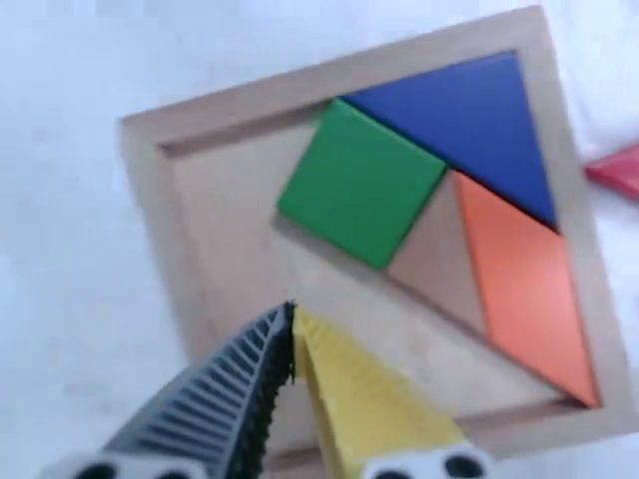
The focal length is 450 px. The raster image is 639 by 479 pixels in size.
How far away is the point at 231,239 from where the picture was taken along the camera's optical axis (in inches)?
5.33

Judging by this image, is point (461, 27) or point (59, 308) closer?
point (461, 27)

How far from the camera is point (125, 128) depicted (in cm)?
12.9

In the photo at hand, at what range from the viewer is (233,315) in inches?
5.41

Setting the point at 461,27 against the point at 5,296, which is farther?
the point at 5,296

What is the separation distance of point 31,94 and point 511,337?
0.16 metres

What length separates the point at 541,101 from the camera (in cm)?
12.1

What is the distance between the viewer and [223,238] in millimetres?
135

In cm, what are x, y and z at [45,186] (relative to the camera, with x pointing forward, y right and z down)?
(14.0, -8.4, -1.7)

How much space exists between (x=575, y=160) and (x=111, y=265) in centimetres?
13.8

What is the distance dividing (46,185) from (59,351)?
52mm

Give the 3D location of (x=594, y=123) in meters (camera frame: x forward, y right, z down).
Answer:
(0.129, 0.078, -0.033)

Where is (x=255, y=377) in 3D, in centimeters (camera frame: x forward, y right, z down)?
(9.5, -1.4, 2.9)

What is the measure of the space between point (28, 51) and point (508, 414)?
0.18 meters

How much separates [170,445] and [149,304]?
0.233ft

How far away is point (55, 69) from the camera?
137 mm

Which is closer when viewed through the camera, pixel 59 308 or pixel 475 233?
pixel 475 233

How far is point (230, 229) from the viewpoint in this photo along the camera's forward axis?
0.14m

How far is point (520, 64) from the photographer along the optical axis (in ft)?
0.39

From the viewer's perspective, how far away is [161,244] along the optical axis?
135mm

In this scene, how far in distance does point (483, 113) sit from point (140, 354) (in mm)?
124
